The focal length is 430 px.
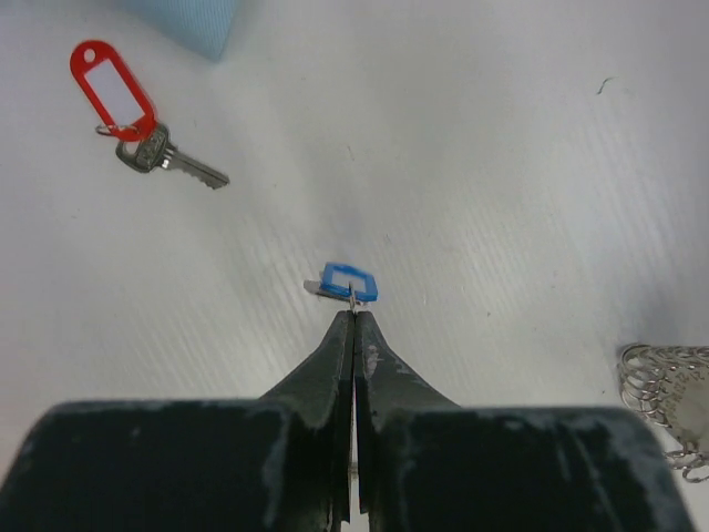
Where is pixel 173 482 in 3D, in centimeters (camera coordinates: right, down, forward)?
(-1.3, 1.5, 3.0)

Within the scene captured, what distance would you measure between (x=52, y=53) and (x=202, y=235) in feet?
0.34

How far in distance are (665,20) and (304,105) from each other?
16.9 cm

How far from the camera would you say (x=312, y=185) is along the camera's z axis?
0.663ft

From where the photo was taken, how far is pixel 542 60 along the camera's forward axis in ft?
0.64

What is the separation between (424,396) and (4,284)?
22.4 cm

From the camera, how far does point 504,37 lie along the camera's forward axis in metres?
0.19

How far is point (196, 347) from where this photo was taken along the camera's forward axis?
0.694 ft

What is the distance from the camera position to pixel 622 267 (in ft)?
0.69

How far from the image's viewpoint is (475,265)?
0.21 m

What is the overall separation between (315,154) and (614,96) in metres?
0.14

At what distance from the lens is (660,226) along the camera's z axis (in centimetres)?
20.6

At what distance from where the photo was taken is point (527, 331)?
21.3 cm

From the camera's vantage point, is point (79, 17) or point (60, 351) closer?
point (79, 17)

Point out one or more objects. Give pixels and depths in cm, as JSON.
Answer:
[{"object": "blue-tagged key", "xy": [350, 284], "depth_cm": 20.5}, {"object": "red-tagged key", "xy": [124, 109], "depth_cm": 19.5}]

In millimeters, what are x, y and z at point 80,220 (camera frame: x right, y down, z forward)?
(-133, -21, 203)
